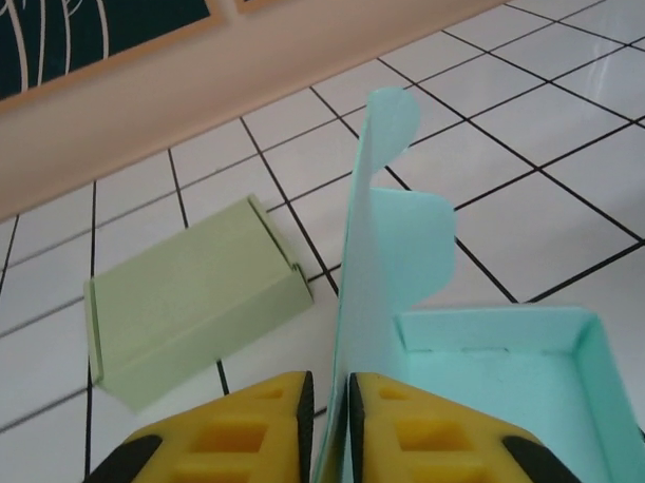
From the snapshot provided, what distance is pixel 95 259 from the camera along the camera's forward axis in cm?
41.6

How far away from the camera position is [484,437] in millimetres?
63

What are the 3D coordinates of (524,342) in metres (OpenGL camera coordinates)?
(0.118, -0.059, -0.242)

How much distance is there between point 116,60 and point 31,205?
0.21 meters

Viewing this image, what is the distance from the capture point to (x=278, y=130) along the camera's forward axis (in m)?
0.49

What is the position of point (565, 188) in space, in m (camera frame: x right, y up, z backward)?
(0.194, 0.043, -0.330)

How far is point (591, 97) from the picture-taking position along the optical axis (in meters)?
0.40

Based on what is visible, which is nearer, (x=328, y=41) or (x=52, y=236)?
(x=52, y=236)

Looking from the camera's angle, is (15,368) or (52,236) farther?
(52,236)

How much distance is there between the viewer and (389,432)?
0.07 m

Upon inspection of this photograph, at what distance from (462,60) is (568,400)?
0.41m

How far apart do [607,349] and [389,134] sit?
163 mm

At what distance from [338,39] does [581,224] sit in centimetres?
40.2

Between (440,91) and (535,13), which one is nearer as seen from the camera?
(440,91)

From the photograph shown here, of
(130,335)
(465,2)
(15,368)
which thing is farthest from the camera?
(465,2)

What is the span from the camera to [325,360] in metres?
0.28

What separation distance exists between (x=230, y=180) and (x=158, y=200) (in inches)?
3.28

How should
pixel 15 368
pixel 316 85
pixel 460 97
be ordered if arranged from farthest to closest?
pixel 316 85
pixel 460 97
pixel 15 368

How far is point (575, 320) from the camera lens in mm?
224

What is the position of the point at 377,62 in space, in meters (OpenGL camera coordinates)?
(0.073, 0.237, -0.549)

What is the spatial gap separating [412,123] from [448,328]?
13.5 cm

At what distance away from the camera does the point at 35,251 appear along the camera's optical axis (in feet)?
1.48

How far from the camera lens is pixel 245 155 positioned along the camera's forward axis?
0.47m
